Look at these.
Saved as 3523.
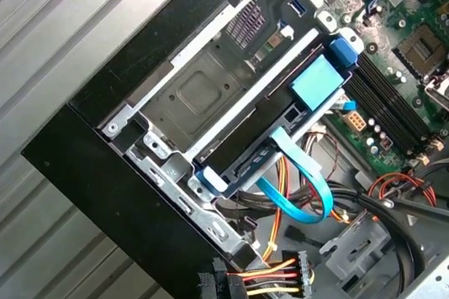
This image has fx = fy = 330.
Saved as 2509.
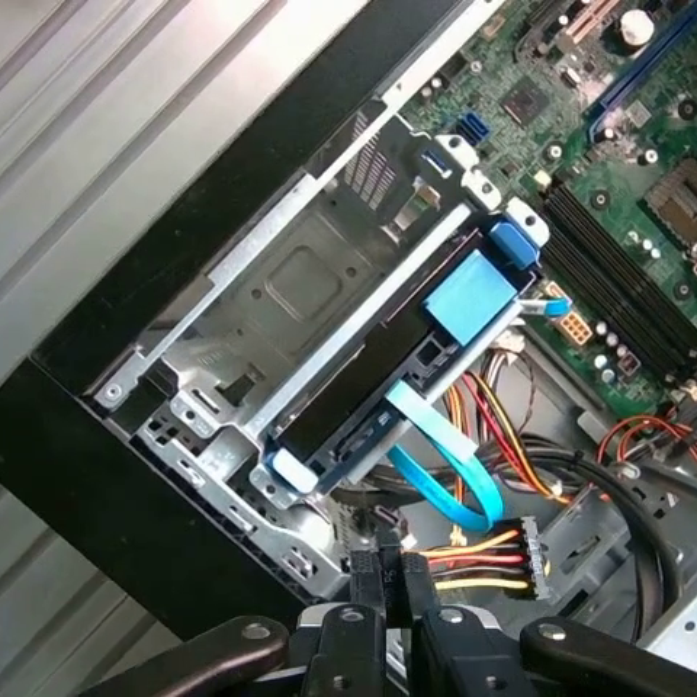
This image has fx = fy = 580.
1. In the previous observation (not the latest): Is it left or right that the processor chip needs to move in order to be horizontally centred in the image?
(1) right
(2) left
2
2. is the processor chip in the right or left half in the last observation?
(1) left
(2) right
2
